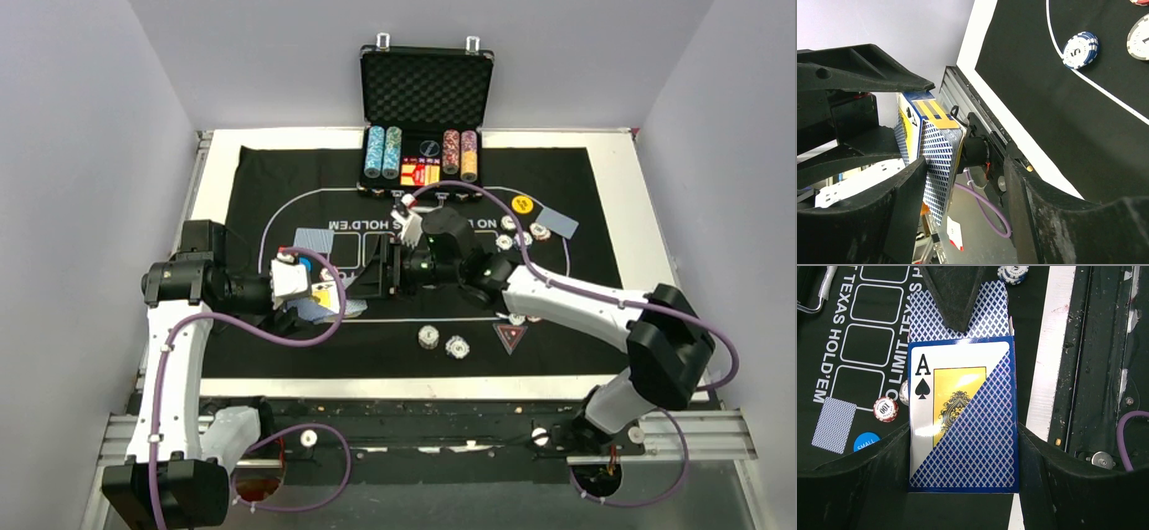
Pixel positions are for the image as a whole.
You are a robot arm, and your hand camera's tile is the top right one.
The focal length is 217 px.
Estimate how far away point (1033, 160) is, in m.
0.360
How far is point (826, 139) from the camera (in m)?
0.203
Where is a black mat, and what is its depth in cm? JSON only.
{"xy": [1044, 99], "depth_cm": 33.3}
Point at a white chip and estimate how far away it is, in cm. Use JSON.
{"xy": [1141, 35], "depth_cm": 20.9}
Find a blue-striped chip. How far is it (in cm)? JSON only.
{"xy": [1080, 50], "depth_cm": 26.0}
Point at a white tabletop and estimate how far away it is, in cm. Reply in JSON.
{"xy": [979, 50], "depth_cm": 48.2}
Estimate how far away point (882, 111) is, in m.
0.647
